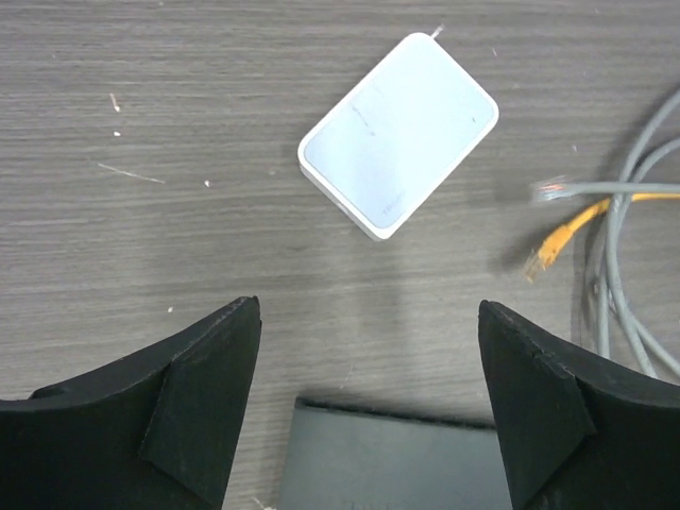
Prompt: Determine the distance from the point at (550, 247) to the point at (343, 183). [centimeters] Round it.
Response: The distance from the point at (550, 247) to the point at (343, 183) is 12 centimetres.

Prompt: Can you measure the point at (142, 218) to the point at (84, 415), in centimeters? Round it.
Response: In the real scene, the point at (142, 218) and the point at (84, 415) are separated by 22 centimetres, point to point.

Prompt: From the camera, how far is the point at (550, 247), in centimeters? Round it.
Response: In this image, the depth of the point at (550, 247) is roughly 25 centimetres.

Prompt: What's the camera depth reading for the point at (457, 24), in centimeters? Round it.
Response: The distance between the lens and the point at (457, 24) is 28 centimetres.

